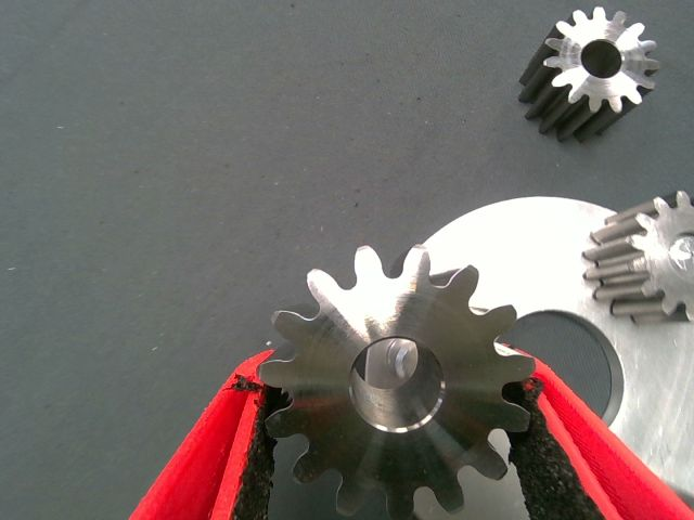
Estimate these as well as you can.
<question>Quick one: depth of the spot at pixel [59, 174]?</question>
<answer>17 cm.</answer>
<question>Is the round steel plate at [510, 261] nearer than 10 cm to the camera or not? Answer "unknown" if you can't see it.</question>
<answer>No.</answer>
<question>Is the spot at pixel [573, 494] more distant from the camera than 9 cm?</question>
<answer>No.</answer>
